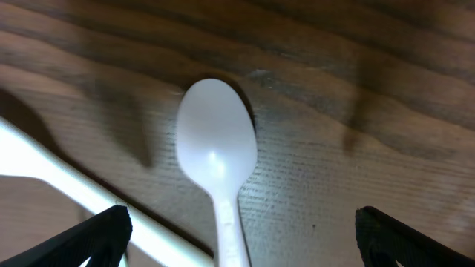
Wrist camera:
Query: Estimate the sideways and vertical offset of the white handle at (231, 244) from the gripper's line of sight.
Result: 0 centimeters left / 4 centimeters down.
Query: Compute the x-y correction (end-effector frame, no approach) needed to point the gripper at the spoon at (217, 147).
Result: 1 centimeter left / 2 centimeters up.
Query: How far from the camera would you say the white handle at (231, 244) is?
Result: 14 centimeters.
